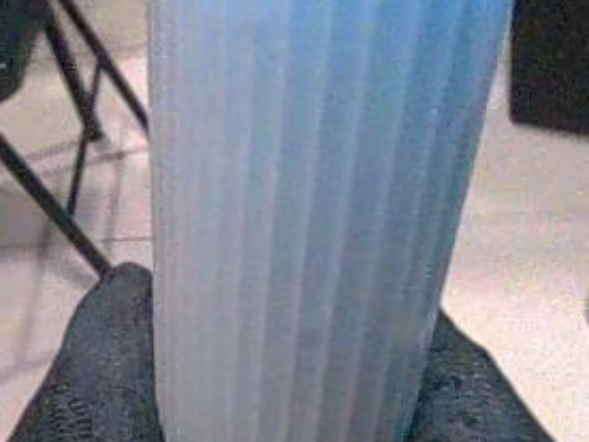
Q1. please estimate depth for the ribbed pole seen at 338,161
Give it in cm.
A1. 5.2 centimetres.

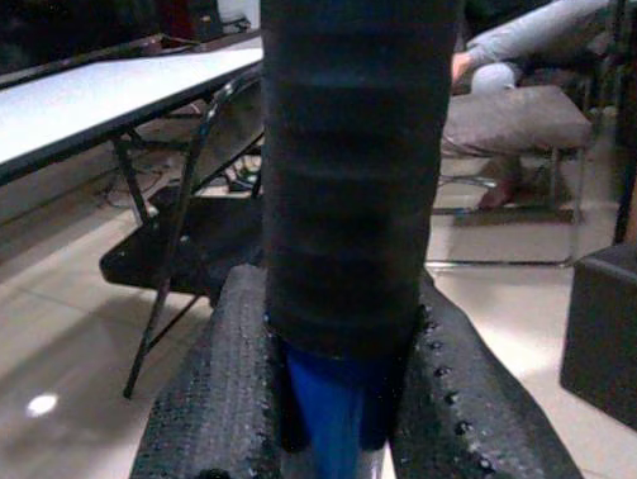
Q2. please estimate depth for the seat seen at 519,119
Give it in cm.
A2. 127.7 centimetres.

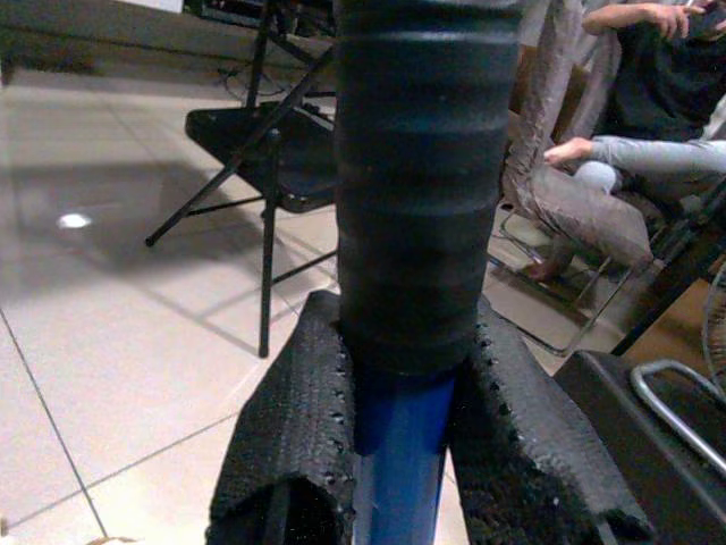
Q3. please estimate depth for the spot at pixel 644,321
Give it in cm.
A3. 103.6 centimetres.

